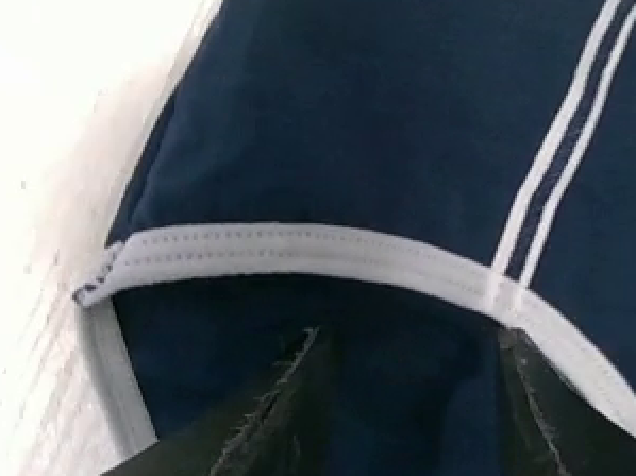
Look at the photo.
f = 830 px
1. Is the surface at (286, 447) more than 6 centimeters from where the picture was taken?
Yes.
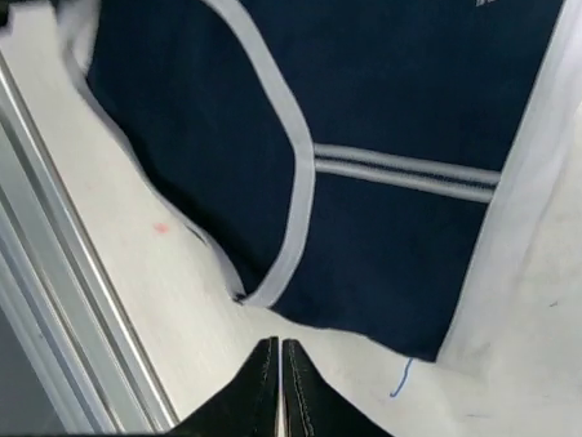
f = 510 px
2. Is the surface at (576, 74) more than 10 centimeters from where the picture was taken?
Yes.
